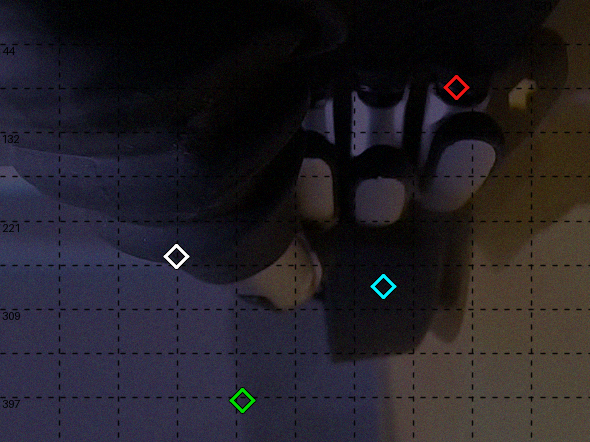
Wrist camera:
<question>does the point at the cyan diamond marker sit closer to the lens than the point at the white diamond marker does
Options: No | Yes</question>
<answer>No</answer>
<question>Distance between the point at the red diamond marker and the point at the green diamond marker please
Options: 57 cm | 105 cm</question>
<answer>57 cm</answer>
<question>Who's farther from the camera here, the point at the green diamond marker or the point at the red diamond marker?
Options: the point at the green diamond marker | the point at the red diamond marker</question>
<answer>the point at the green diamond marker</answer>
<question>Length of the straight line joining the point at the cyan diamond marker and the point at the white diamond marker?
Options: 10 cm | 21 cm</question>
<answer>10 cm</answer>
